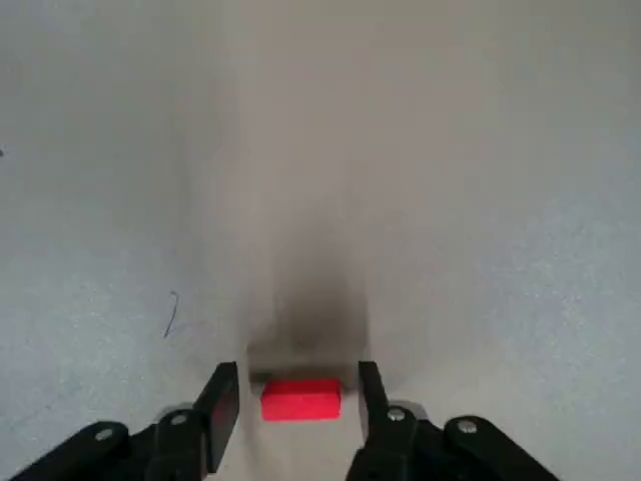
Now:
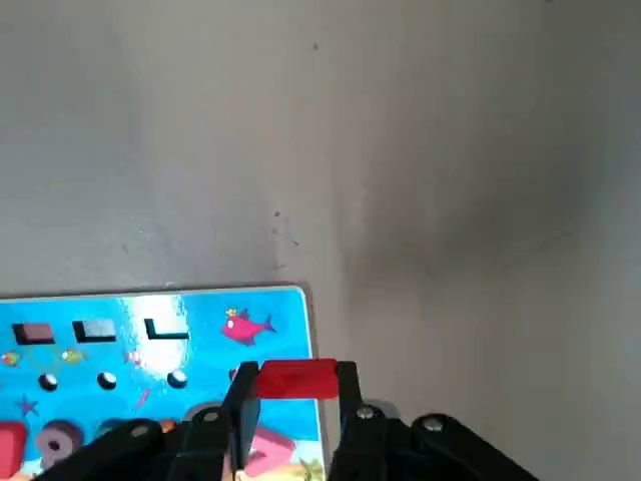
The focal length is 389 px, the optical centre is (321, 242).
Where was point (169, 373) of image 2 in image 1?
out of view
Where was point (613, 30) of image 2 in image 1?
[68, 182]
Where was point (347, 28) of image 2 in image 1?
out of view
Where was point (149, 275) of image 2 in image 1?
out of view
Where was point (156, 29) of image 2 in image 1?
out of view
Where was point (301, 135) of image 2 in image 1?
out of view
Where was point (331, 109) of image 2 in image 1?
out of view
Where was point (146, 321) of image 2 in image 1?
out of view
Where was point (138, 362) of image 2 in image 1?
out of view
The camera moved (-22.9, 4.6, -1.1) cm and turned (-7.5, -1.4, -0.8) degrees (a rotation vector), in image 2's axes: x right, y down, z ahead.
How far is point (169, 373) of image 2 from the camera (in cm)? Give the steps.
In image 1: out of view, so can't triangulate
Depth: about 22.8 cm
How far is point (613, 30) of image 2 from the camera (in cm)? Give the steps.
In image 1: (68, 182)
Lens distortion: small
Without the rotation = (68, 182) rotated by (7.5, 1.4, 0.8) degrees = (75, 126)
Disparity in x = 75 - 613 = -538 px
Pixels from centre = 75 - 321 = -246 px
Depth = (focal length * move right - pixels from centre * move ahead) / disparity = (389 * (-22.9) - (-246) * (-1.1)) / (-538) = (-8908.1 - 270.6) / (-538) = -9178.7 / (-538) = 17.1 cm
